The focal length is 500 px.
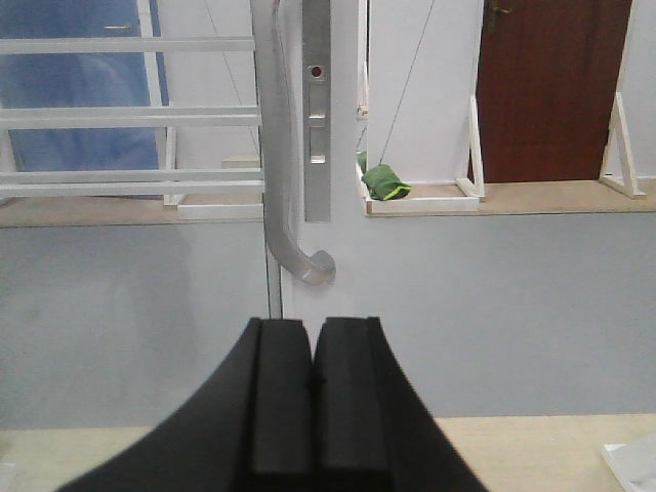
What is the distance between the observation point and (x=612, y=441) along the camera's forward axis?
1258 mm

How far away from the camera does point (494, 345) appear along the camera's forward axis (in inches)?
66.26

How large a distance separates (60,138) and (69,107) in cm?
3.4

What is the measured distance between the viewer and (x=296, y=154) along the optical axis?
1.577ft

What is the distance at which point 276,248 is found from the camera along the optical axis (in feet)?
1.555

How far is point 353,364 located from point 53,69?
0.531 meters

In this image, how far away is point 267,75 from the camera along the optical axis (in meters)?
0.454

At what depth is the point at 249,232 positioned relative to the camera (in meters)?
0.528

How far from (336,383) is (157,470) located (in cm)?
3.3

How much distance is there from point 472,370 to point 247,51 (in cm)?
136.8

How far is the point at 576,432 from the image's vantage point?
128.5 centimetres

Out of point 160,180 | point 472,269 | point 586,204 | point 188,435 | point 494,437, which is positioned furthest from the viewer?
point 586,204

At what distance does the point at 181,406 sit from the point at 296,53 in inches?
15.97

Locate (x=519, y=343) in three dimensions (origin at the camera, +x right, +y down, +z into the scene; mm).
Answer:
(672, 400, 1693)

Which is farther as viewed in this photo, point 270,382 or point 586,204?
point 586,204

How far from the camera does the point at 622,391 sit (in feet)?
4.830

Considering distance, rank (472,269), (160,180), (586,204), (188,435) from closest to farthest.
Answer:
(188,435), (160,180), (472,269), (586,204)

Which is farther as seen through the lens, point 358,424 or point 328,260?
point 328,260

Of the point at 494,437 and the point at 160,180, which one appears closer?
the point at 160,180

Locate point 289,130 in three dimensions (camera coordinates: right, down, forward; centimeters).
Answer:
(-2.5, -8.7, 47.1)

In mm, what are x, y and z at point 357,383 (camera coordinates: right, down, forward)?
(7, 28, 87)

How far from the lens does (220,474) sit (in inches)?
2.55

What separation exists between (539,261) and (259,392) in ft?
7.900
